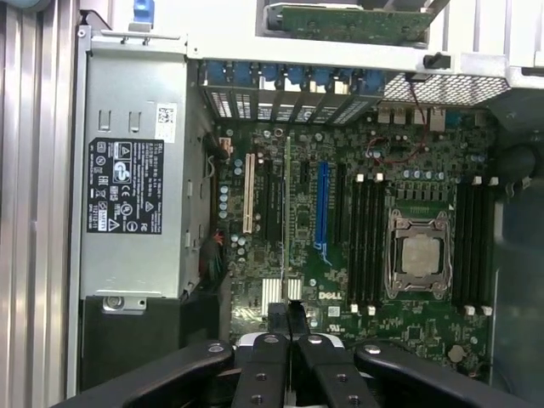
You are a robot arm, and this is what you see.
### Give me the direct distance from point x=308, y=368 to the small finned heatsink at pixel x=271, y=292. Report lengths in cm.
Roughly 28.5 cm.

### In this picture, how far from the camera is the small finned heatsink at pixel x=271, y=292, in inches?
Roughly 14.7 in.

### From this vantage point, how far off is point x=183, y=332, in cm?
Roughly 23.3 cm.

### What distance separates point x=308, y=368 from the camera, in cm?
Roughly 9.2 cm.

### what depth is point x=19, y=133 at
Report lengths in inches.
Roughly 15.0 in.

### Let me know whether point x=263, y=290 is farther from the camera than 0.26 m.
Yes.

